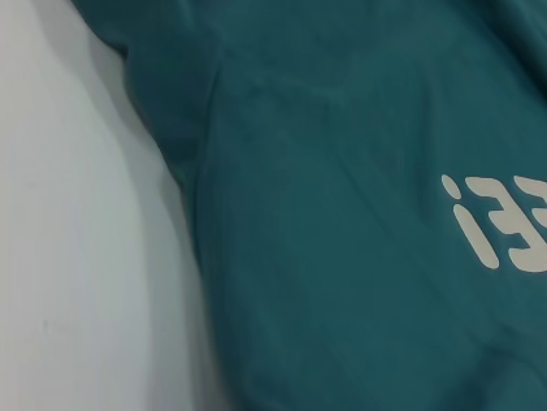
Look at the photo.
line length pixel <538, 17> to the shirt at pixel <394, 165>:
29.3 cm
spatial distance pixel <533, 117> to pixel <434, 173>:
13.3 cm
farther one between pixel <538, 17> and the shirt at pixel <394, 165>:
pixel <538, 17>
